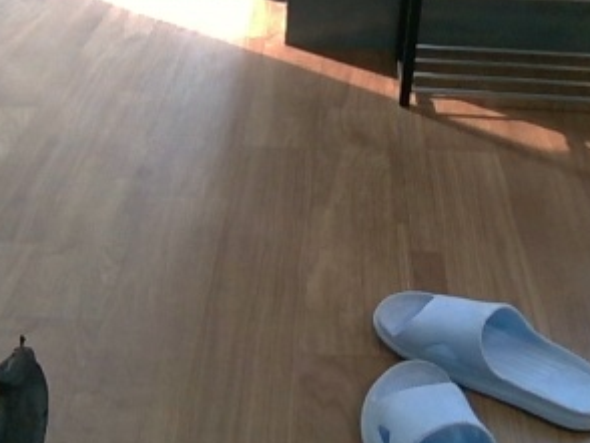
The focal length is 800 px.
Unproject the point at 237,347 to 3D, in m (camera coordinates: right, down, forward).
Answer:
(-0.058, 0.128, 0.817)

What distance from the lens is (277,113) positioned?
1.245 m

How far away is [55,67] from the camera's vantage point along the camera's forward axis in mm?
1394

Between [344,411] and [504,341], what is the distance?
0.174 m

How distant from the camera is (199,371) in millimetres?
791

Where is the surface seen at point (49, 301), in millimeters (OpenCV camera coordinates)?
(-268, 87, 872)

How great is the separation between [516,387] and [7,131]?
84.2cm

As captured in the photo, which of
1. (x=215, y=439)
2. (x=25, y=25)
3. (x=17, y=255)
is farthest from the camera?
(x=25, y=25)

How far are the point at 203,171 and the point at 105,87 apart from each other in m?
0.337

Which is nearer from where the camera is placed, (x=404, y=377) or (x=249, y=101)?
(x=404, y=377)

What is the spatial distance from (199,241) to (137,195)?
0.458 feet

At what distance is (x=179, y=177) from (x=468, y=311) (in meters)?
0.473

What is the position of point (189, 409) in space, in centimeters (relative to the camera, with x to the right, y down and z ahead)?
(-9.9, 17.7, 75.2)

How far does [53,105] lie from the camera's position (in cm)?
127.6

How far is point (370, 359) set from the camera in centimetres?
80.7

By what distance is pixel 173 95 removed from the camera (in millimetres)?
1300

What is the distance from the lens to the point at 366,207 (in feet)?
3.378

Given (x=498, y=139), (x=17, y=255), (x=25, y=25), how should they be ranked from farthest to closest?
(x=25, y=25), (x=498, y=139), (x=17, y=255)

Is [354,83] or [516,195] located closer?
[516,195]

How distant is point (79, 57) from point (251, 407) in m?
0.898

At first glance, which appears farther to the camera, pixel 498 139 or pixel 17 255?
pixel 498 139

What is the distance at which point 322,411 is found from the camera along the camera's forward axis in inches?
29.66

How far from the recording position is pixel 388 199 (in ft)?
3.425
